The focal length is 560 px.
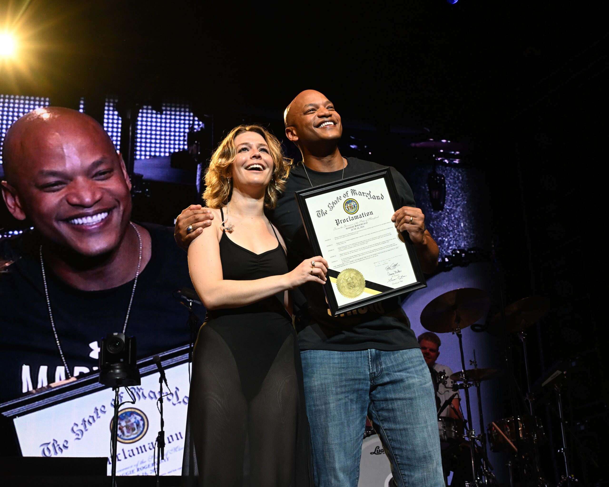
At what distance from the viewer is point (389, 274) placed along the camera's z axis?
73.1 inches

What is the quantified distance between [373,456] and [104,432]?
82.4 inches

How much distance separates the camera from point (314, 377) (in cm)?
183

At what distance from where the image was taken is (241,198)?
6.78ft

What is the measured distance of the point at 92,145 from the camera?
4816 mm

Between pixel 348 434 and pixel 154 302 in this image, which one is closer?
pixel 348 434

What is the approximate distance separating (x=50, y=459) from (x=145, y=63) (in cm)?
337

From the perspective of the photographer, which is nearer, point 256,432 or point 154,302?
point 256,432

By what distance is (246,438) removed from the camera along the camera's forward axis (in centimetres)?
170

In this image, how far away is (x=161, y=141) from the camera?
5.01 meters

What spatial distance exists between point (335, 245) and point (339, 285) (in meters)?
0.14

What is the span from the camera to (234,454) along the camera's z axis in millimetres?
1660

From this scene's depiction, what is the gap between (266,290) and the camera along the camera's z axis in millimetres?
1733

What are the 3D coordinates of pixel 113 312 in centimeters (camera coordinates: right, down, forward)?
(-158, 57, 463)

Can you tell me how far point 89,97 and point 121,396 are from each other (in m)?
2.57

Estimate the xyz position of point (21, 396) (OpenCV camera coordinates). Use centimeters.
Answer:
(-218, 118, 432)

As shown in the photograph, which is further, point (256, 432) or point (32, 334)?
point (32, 334)

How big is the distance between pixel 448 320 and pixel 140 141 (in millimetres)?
3112

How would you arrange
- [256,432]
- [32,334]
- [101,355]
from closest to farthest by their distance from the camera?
[256,432] < [101,355] < [32,334]

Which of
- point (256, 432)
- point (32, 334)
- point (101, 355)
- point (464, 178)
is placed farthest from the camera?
point (464, 178)

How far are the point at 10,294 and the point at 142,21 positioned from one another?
2647 mm

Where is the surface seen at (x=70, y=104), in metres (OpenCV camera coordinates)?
(-2.03, -1.20, 4.87)

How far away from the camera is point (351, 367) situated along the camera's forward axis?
1.82m
